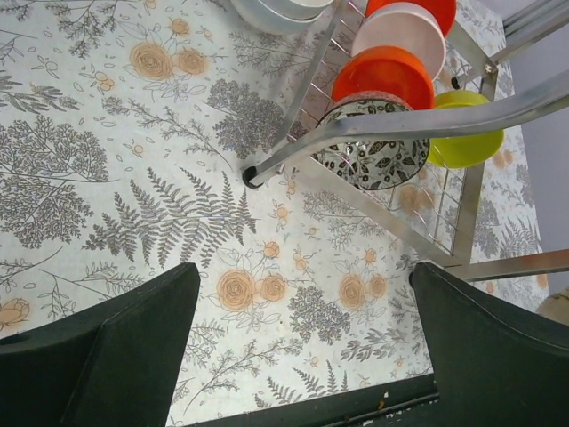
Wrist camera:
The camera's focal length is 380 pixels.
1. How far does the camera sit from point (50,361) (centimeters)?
6.7 centimeters
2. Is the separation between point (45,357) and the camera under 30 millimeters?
no
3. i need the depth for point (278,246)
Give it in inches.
16.2 inches
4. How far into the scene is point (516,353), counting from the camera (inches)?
2.8 inches
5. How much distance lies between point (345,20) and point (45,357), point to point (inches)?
22.8 inches
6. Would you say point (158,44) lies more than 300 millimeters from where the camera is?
yes
